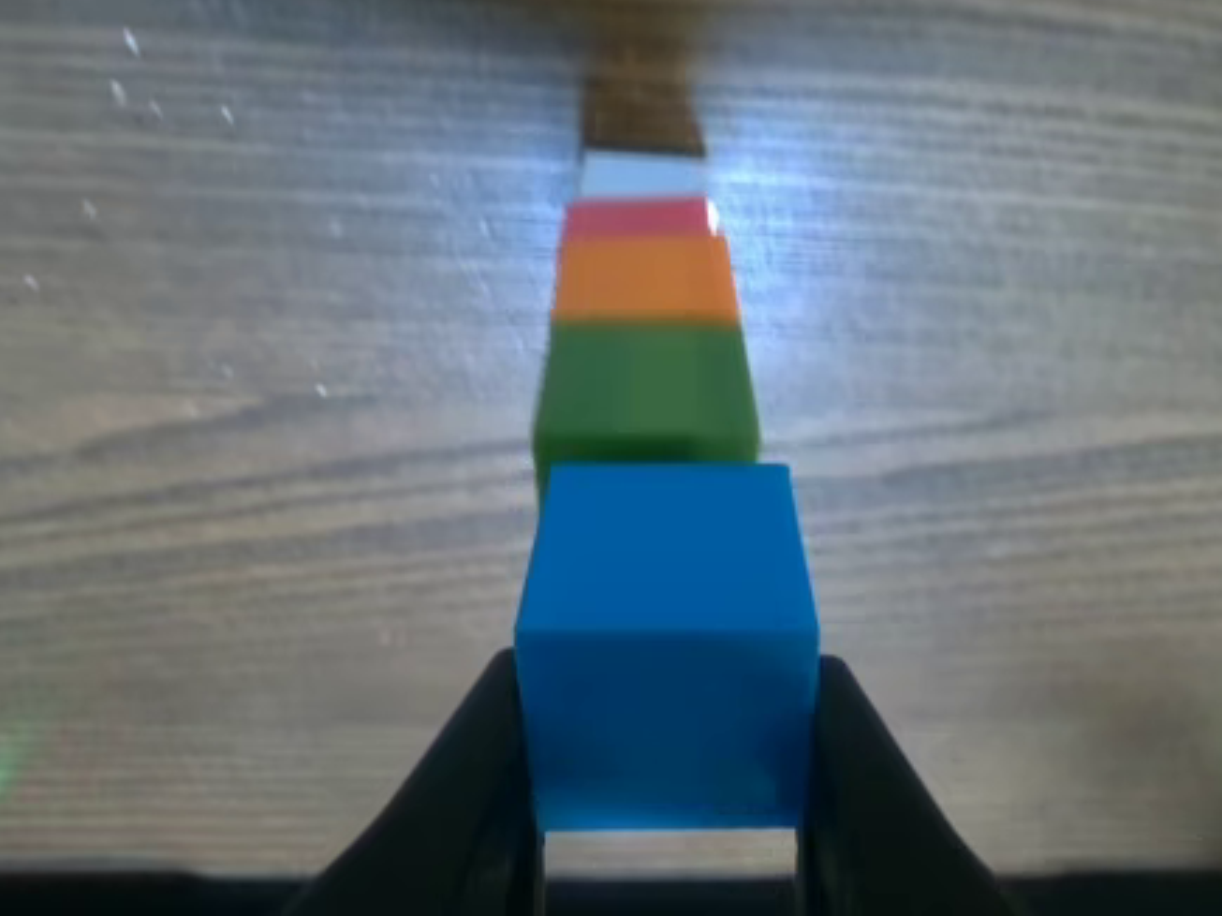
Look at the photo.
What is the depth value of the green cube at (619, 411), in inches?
4 inches
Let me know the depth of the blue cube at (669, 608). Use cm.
8 centimeters
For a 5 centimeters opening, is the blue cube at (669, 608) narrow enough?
Yes
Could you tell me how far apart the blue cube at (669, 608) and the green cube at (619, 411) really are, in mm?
32 millimeters
